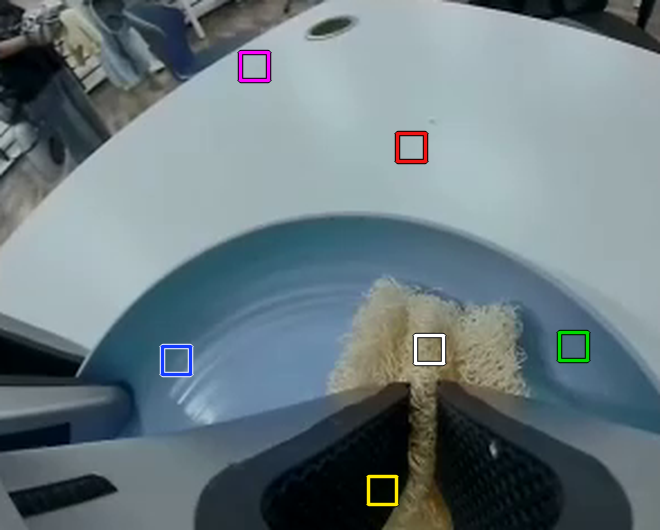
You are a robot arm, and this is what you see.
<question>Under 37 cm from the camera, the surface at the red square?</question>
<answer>Yes.</answer>
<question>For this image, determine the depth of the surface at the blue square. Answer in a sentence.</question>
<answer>Measured from the camera, the surface at the blue square is 16.6 cm away.</answer>
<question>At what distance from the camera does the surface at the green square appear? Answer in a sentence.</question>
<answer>The distance from the camera to the surface at the green square is 9.4 cm.</answer>
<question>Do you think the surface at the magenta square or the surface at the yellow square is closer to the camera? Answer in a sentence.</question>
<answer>Of the surface at the magenta square and the surface at the yellow square, the shallower in depth is the surface at the yellow square.</answer>
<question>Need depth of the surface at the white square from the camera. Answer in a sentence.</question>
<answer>Relative to the camera, the surface at the white square sits at a depth of 11.7 cm.</answer>
